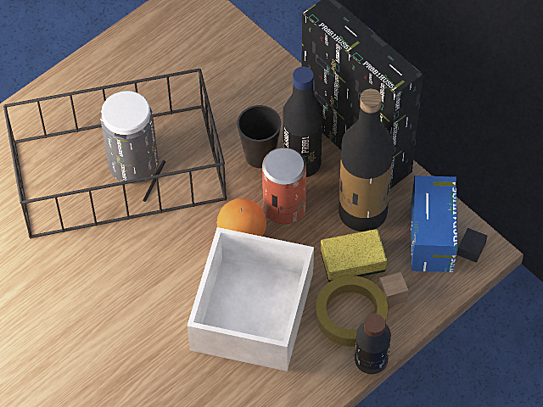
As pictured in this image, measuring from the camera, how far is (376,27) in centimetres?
323.2

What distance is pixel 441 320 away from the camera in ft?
8.113

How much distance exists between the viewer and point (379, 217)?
99.85 inches

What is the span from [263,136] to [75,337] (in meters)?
0.442

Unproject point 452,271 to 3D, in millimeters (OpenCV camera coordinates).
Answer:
(274, 103, 2514)

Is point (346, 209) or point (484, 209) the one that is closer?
point (346, 209)

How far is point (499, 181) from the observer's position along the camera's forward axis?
10.575 ft

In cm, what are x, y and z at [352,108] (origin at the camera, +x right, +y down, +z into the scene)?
(12.2, -14.4, 251.1)

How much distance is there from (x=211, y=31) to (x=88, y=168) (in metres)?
0.330

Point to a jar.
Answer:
(129, 136)

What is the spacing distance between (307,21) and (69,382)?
2.084 ft

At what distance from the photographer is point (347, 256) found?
2493 millimetres

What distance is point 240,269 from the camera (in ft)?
8.266

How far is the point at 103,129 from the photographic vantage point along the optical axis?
2.504 m

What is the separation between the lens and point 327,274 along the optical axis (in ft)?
8.238

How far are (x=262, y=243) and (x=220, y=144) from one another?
24.6 centimetres

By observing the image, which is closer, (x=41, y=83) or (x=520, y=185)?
(x=41, y=83)

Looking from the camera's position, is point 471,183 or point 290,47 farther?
point 290,47
